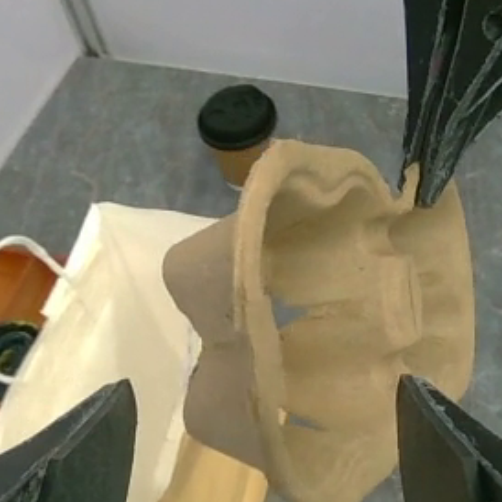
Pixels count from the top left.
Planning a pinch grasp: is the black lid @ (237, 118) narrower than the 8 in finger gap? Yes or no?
Yes

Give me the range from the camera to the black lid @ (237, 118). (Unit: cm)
77.2

